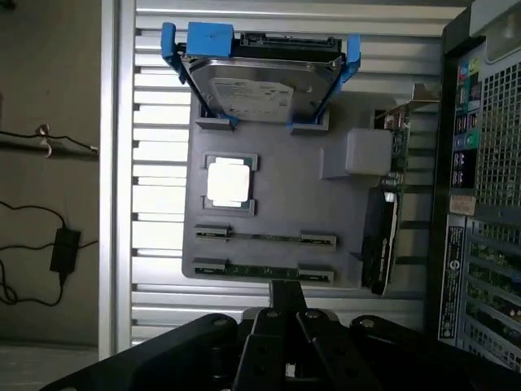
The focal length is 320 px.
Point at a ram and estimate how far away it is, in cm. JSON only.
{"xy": [264, 238], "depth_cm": 34.0}
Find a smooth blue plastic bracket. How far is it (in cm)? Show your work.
Position in the image: (210, 37)
Edges: (187, 38), (233, 41)
Span in pixels = √((233 − 187)² + (41 − 38)²) = 46 px
Physical span ≈ 2.7 cm
Distance = focal length × physical span ÷ span in pixels = 320 × 2.7 ÷ 46 = 18.8 cm
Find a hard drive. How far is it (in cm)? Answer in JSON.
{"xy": [260, 85], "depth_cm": 22.4}
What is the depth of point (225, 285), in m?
0.354
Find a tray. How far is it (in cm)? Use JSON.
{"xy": [277, 204], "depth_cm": 34.0}
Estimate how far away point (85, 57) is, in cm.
122.5
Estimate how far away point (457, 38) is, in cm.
29.7
